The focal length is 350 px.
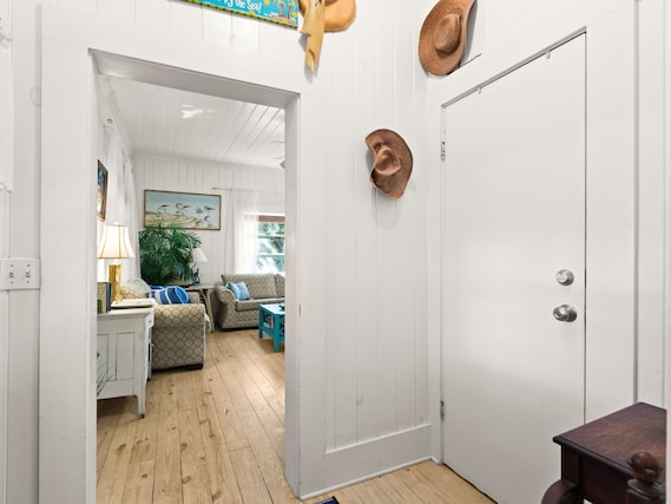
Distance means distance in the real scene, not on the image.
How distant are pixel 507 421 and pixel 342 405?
76 cm

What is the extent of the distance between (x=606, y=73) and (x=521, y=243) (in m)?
0.66

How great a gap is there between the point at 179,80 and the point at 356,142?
875mm

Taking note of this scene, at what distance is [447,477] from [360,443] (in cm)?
49

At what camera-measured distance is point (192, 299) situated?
4851 mm

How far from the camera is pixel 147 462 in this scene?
1.88 metres

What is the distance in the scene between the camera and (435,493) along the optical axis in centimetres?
169

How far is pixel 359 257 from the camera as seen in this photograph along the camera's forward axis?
1810 mm

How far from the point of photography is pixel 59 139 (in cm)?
123

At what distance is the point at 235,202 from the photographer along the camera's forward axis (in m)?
5.84

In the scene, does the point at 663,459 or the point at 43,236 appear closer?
the point at 663,459

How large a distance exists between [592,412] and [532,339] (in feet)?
1.02

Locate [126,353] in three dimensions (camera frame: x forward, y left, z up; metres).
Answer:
(2.40, 1.48, -0.72)

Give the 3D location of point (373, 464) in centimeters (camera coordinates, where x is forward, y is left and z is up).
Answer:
(182, -19, -110)

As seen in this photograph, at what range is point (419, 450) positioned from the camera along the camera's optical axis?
1.95 m

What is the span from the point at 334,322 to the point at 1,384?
129 centimetres

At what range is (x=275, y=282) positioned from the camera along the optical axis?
571cm

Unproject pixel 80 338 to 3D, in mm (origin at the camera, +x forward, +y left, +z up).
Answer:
(1259, 951, -321)

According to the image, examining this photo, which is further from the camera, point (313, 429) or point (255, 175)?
point (255, 175)

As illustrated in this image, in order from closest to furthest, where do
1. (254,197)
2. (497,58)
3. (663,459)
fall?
1. (663,459)
2. (497,58)
3. (254,197)

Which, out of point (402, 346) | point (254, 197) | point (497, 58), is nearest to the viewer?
point (497, 58)

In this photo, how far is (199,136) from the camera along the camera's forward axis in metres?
4.33
